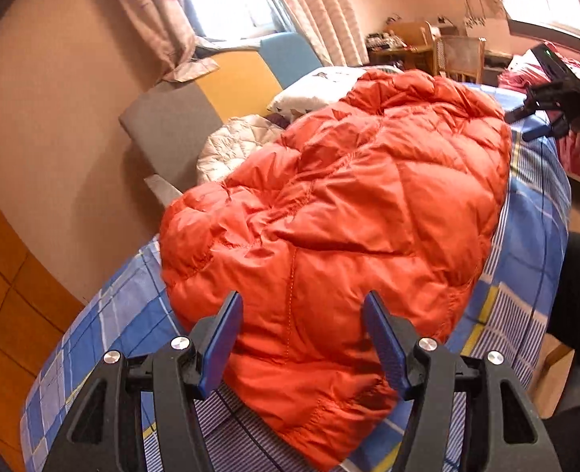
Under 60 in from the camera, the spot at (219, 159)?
Yes.
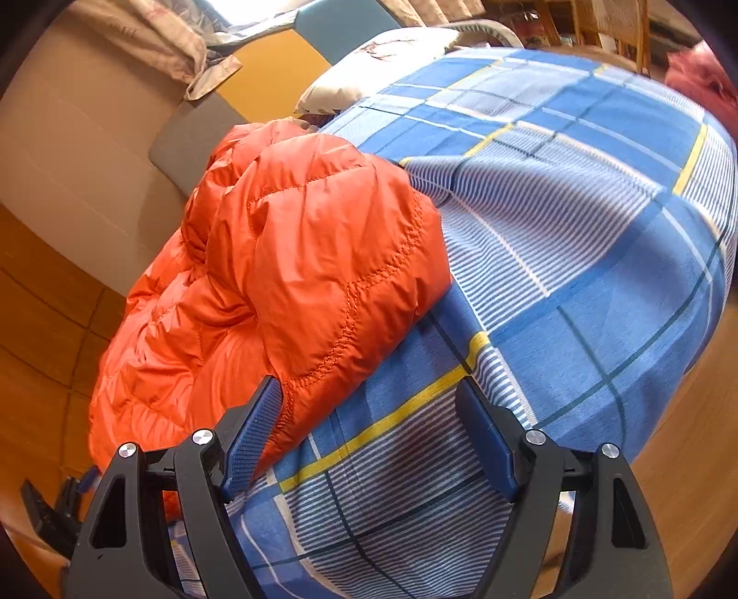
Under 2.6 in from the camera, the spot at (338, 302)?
No.
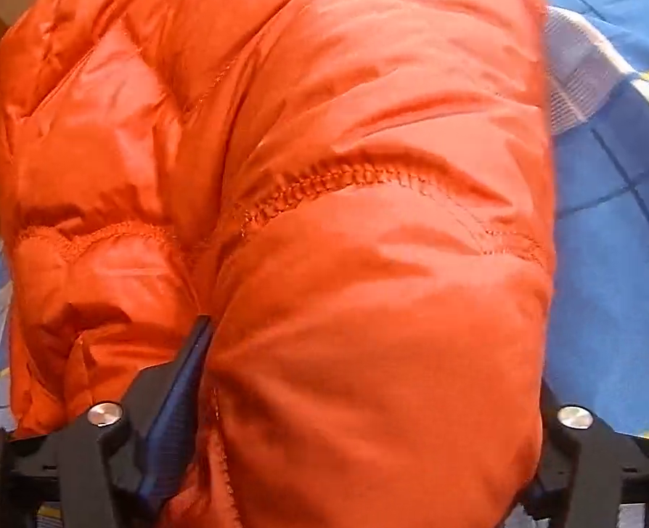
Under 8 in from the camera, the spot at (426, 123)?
Yes.
